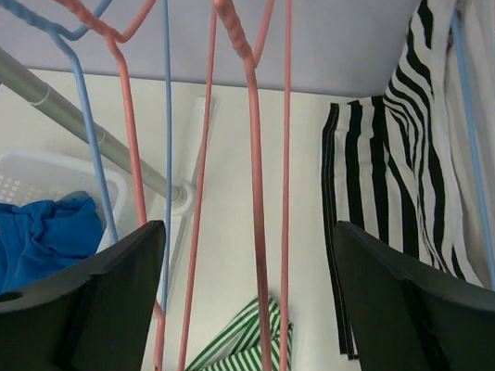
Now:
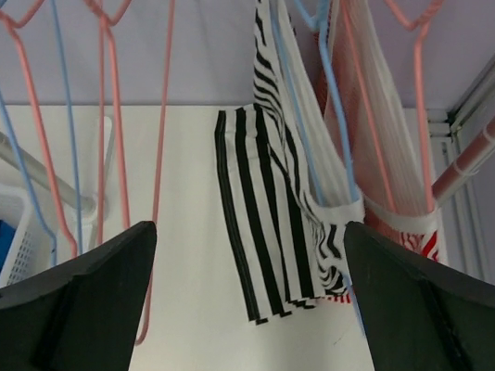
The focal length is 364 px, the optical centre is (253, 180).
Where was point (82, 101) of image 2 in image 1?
[181, 78]
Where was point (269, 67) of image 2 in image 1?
[425, 74]
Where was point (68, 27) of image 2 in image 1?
[176, 1]
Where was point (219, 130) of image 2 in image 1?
[329, 127]
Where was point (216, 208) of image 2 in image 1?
[315, 216]
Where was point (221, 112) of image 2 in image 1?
[333, 105]
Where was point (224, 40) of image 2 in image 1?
[354, 24]
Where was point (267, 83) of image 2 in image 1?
[412, 90]
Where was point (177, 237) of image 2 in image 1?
[269, 243]
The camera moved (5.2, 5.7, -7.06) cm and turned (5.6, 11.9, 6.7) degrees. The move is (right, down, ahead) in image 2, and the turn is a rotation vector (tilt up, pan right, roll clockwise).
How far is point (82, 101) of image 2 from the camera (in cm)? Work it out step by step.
Same point in image 1: (181, 78)
Lens distortion: small
Corrected for the turn = (181, 78) rotated by (-5.6, -11.9, -6.7) degrees = (90, 124)
Disparity in y = 124 - 101 = 23 px
Pixels from centre = 124 - 180 = -56 px
Depth = (focal length × move down - pixels from centre × move ahead) / disparity = (364 × 5.7 - (-56) × (-7.06)) / 23 = (2074.8 - 395.36) / 23 = 1679.44 / 23 = 73.0 cm
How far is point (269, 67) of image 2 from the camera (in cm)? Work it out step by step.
Same point in image 1: (425, 74)
Lens distortion: small
Corrected for the turn = (425, 74) rotated by (-5.6, -11.9, -6.7) degrees = (327, 104)
Disparity in x = 327 - 269 = 58 px
Pixels from centre = 327 - 253 = 74 px
Depth = (focal length × move right - pixels from centre × move ahead) / disparity = (364 × 5.2 - 74 × (-7.06)) / 58 = (1892.8 - (-522.44)) / 58 = 2415.24 / 58 = 41.6 cm
